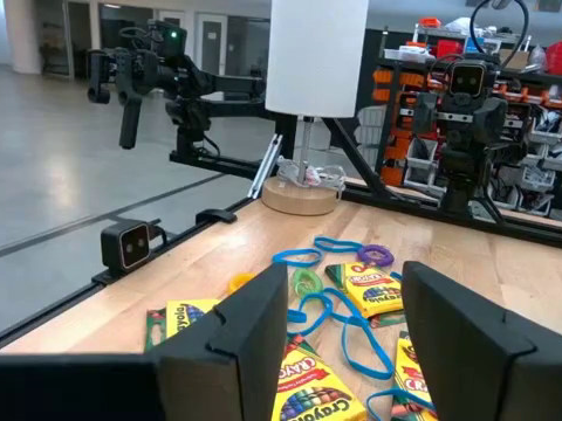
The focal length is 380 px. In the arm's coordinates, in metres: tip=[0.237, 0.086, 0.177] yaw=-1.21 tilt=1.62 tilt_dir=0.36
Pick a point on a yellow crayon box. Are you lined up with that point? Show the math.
Yellow crayon box: at (314, 397)
Where the gripper would land if lowered vertically: below the image
Gap right in the image ≈ 0.016 m
Gap up in the image ≈ 0.130 m
Image right, in the arm's axes = (cos(yaw), sin(yaw)) = (cos(-1.21), sin(-1.21)) = (0.353, -0.936)
Image up, in the arm's axes = (-sin(yaw), cos(yaw)) = (0.936, 0.353)
Move = gap right × image right + gap up × image up = 0.016 × (0.353, -0.936) + 0.130 × (0.936, 0.353) = (0.127, 0.031) m
Target = tip + move = (0.237, 0.086) + (0.127, 0.031) = (0.364, 0.117) m
Length of the move = √(0.127² + 0.031²) = 0.131 m
Lined up (within 0.02 m)? 0.131 ≥ 0.02, so no
